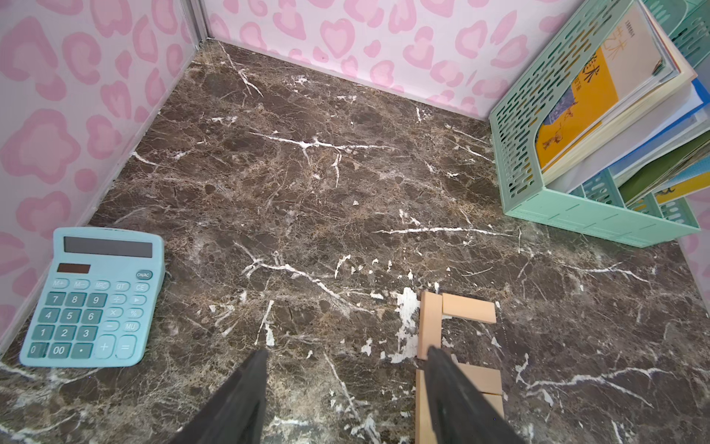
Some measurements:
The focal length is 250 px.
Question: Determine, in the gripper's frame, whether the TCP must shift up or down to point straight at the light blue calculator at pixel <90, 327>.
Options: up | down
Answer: down

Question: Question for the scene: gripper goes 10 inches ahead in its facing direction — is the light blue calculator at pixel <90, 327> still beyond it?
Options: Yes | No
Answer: No

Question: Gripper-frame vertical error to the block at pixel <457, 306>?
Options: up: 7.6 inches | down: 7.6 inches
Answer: down: 7.6 inches

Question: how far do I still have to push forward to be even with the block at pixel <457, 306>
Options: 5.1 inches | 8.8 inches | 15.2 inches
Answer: 8.8 inches

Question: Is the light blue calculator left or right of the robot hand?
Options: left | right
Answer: left

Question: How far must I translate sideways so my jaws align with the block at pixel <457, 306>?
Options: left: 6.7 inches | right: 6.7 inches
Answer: right: 6.7 inches

